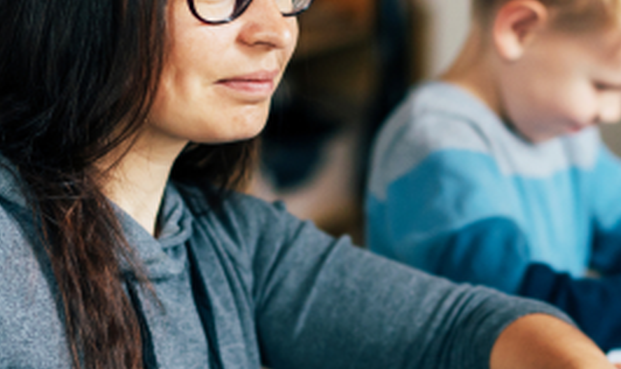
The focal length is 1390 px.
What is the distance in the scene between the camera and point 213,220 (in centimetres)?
110

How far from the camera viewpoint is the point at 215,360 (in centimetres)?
104

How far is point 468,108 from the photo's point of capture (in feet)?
4.82

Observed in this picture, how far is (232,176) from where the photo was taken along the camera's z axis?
1.15m

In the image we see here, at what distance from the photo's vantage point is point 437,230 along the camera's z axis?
4.38 feet

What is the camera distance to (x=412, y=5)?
2.80 meters

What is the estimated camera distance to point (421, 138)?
141cm

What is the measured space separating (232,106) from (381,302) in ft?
0.81

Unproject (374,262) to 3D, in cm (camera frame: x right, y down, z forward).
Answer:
(5, 6, 114)

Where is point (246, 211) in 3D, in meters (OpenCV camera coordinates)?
(-0.05, 0.02, 1.14)

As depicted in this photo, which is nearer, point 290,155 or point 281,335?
point 281,335

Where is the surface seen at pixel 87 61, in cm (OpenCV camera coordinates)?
(-14, -8, 90)

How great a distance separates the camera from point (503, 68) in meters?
1.48

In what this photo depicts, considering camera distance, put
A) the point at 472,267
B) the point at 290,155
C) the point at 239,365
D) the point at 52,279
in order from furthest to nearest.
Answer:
the point at 290,155
the point at 472,267
the point at 239,365
the point at 52,279

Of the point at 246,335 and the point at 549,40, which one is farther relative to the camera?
the point at 549,40

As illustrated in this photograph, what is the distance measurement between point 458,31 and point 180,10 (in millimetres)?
1975

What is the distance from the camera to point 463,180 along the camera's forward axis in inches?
53.4

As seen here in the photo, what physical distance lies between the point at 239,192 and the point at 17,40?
0.30 m

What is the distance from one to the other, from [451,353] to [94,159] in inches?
12.4

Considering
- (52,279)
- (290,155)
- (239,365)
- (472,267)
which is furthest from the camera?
(290,155)

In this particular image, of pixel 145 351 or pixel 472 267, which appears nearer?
pixel 145 351

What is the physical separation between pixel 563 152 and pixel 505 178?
19cm

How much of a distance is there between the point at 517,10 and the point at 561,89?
0.09 metres
